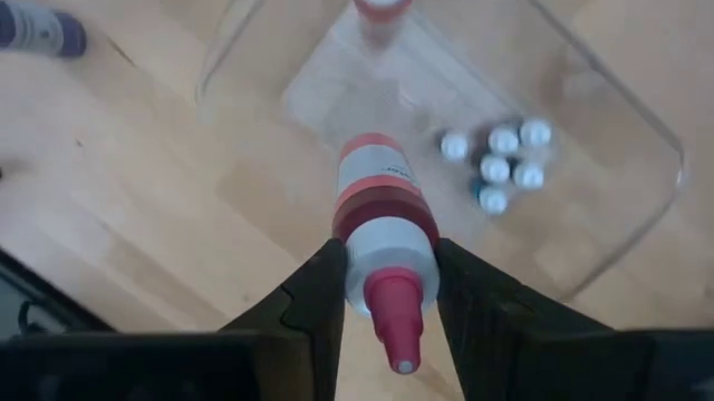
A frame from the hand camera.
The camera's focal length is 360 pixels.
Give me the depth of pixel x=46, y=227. 0.329 metres
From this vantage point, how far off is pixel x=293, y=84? 0.285 metres
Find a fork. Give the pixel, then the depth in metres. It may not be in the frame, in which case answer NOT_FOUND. NOT_FOUND
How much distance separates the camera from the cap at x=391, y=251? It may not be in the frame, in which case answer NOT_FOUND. 0.094 metres
